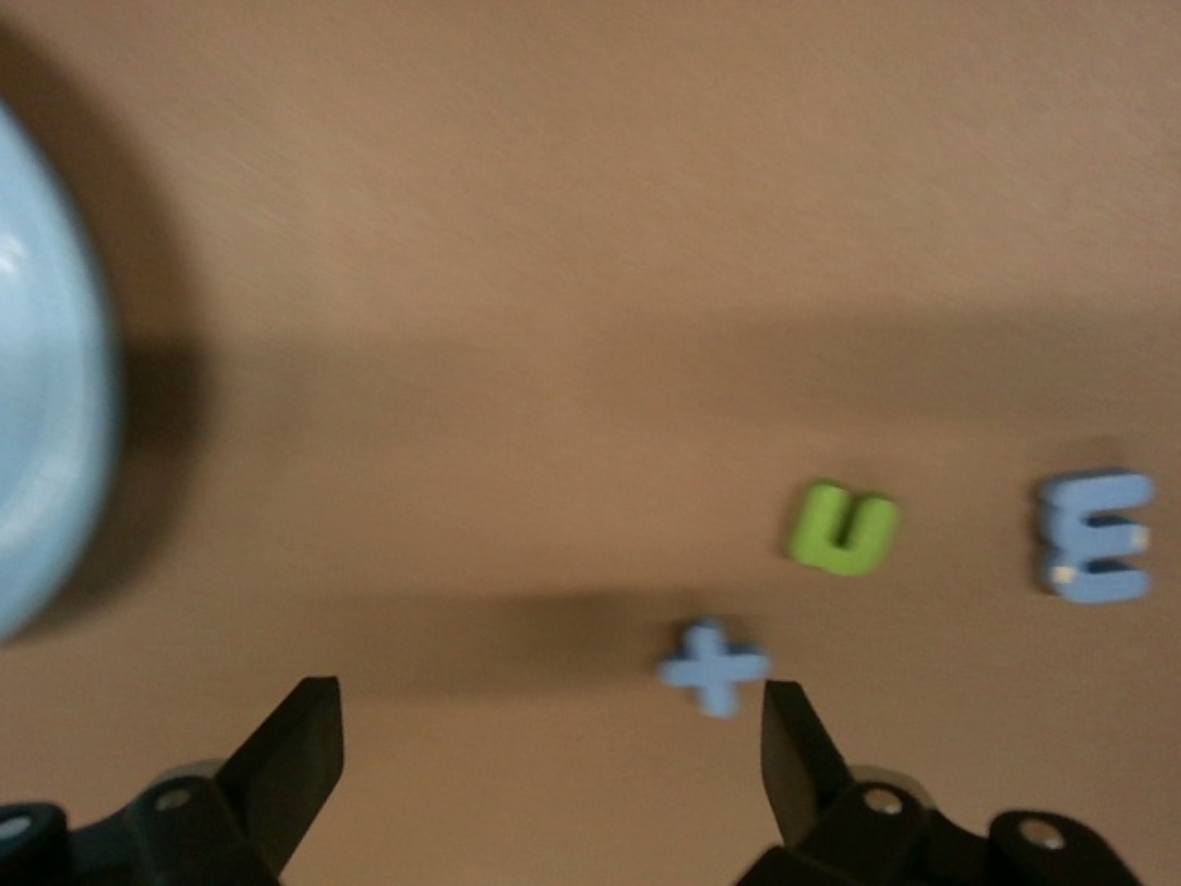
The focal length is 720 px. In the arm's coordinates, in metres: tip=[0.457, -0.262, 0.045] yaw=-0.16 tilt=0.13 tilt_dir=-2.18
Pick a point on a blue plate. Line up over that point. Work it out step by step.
Blue plate: pixel (80, 401)
Spot straight below the gripper: (571, 623)
Offset right in the image ≈ -0.118 m
Offset up in the image ≈ 0.073 m
Image right, in the arm's axes = (cos(yaw), sin(yaw)) = (cos(-0.16), sin(-0.16)) = (0.987, -0.159)
Image up, in the arm's axes = (-sin(yaw), cos(yaw)) = (0.159, 0.987)
Move = offset right * image right + offset up * image up = -0.118 * (0.987, -0.159) + 0.073 * (0.159, 0.987) = (-0.105, 0.091) m
New position = tip + move = (0.457, -0.262) + (-0.105, 0.091) = (0.352, -0.171) m
Distance to move = sqrt((-0.105)^2 + 0.091^2) = 0.139 m
Lined up before moving (within 0.02 m)? 0.139 >= 0.02, so no
